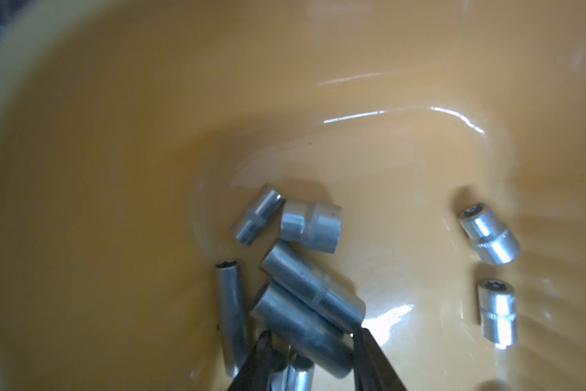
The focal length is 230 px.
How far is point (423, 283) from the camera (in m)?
0.112
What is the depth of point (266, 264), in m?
0.091
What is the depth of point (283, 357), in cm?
10.1
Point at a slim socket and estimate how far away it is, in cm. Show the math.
Position in the image: (299, 277)
Edge pixels: (268, 252), (361, 323)
Apparent size = sqrt((361 - 268)^2 + (323 - 252)^2) = 117 px
True size: about 4.6 cm
Depth = focal length * true size / apparent size = 230 * 4.6 / 117 = 9.0 cm
